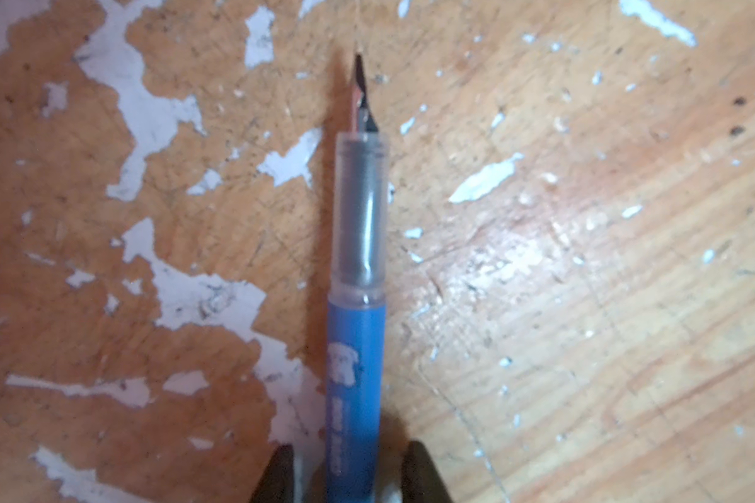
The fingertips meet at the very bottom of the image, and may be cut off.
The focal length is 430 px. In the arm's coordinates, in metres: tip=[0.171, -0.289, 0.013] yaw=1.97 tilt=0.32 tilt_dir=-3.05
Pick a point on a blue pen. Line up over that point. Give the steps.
Blue pen: at (351, 359)
Spot straight below the gripper: (338, 469)
Offset right in the picture ≈ 0.002 m
Offset up in the picture ≈ 0.027 m
Picture right, in the arm's axes = (cos(yaw), sin(yaw)) = (cos(1.97), sin(1.97)) = (-0.389, 0.921)
Picture up, in the arm's axes = (-sin(yaw), cos(yaw)) = (-0.921, -0.389)
Move = offset right * picture right + offset up * picture up = 0.002 * (-0.389, 0.921) + 0.027 * (-0.921, -0.389) = (-0.026, -0.009) m
Target = tip + move = (0.171, -0.289) + (-0.026, -0.009) = (0.145, -0.298) m
Distance to move = sqrt((-0.026)^2 + (-0.009)^2) = 0.028 m
Already lined up (within 0.02 m)? 0.028 >= 0.02, so no
